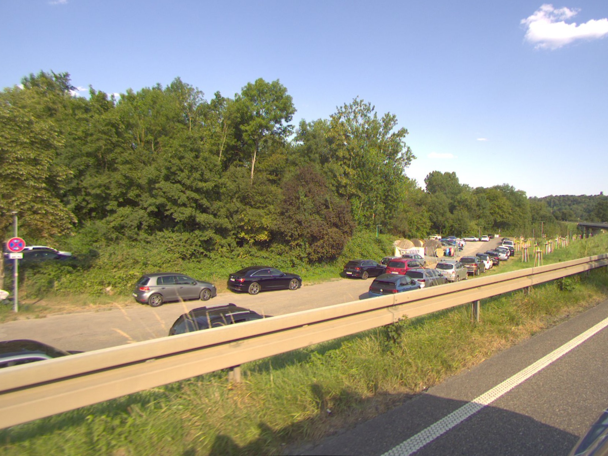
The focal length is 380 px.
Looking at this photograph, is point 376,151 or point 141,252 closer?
point 141,252

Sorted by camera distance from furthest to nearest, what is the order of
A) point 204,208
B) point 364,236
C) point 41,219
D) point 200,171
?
1. point 364,236
2. point 204,208
3. point 200,171
4. point 41,219

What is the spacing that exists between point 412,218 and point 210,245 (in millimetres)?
45912

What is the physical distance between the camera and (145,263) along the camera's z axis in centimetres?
2346

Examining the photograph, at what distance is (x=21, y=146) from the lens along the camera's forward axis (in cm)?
1663

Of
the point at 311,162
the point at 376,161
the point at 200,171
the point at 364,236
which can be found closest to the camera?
the point at 200,171

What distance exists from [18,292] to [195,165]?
1331 centimetres

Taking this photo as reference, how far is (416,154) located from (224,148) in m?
27.7

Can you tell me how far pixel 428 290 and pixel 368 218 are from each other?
29074 mm

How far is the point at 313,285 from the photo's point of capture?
82.9 feet

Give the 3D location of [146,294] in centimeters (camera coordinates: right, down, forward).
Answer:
(-749, 304, 1820)

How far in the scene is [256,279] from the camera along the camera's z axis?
22126 millimetres

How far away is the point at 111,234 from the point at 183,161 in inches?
337

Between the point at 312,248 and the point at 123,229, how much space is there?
1536 cm

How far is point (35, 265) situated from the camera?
20.7m

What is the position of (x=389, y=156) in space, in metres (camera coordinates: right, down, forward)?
(13.15, -10.56, 57.47)

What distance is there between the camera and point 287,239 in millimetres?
32924

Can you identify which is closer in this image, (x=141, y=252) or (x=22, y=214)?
(x=22, y=214)

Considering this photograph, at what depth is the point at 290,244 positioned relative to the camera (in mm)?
32680

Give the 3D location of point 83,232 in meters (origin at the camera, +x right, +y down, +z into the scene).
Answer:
(-18.02, 0.33, 31.27)

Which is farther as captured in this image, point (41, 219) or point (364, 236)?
point (364, 236)

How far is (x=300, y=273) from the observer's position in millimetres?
28473

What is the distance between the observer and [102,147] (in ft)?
107
